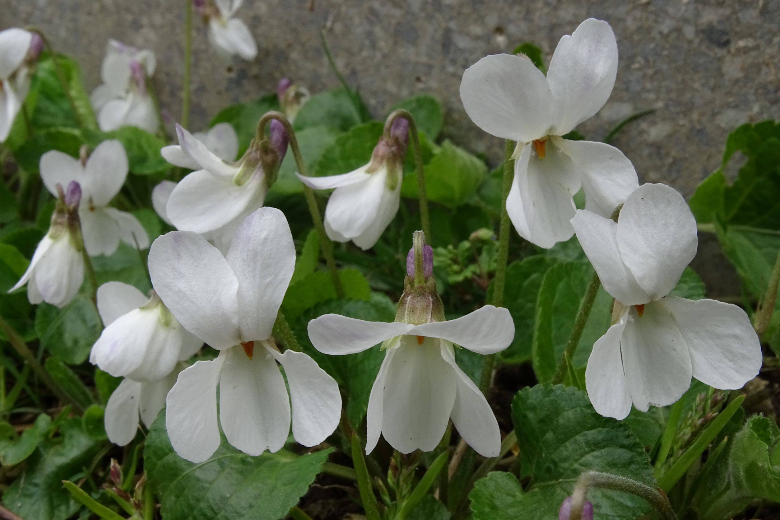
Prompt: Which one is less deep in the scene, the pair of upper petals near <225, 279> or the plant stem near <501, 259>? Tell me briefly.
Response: That's the pair of upper petals.

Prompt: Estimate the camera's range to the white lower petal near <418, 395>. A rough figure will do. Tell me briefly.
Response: Estimated at 10 cm.

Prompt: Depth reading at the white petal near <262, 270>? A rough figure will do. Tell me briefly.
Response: Its depth is about 9 cm.

